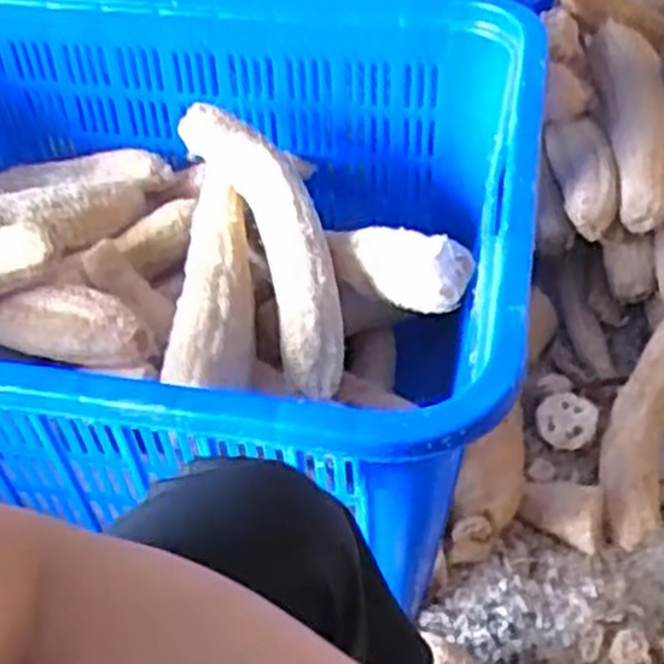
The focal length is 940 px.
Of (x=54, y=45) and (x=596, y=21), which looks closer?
(x=54, y=45)

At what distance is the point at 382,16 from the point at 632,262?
41.3cm

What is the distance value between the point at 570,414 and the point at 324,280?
1.025ft

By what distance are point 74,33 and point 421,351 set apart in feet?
1.753

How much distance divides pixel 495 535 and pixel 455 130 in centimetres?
44.0

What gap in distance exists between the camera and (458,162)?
3.508ft

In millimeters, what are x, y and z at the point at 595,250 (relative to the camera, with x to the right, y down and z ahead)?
(318, -98, 1127)

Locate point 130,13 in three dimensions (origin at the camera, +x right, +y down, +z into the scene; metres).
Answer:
(-0.218, -0.345, 1.026)

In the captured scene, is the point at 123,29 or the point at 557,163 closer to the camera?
the point at 123,29

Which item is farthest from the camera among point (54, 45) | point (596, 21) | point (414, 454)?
point (596, 21)

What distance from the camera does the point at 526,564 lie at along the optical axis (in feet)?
3.011

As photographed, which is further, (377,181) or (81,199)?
(377,181)

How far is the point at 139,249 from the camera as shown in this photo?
1.031 meters

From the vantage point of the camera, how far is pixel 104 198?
98.9 cm

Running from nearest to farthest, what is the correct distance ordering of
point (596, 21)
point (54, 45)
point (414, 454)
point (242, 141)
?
point (414, 454) < point (242, 141) < point (54, 45) < point (596, 21)

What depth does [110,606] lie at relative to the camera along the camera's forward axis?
1.186 ft

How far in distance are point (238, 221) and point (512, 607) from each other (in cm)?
47.7

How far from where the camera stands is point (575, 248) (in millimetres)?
1131

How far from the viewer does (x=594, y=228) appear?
3.400 feet

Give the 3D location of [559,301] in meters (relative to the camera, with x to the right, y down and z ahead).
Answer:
(0.289, -0.039, 1.188)

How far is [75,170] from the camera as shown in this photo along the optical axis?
1.070 metres

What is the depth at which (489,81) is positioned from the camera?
980mm

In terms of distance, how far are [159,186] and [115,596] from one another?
0.778 meters
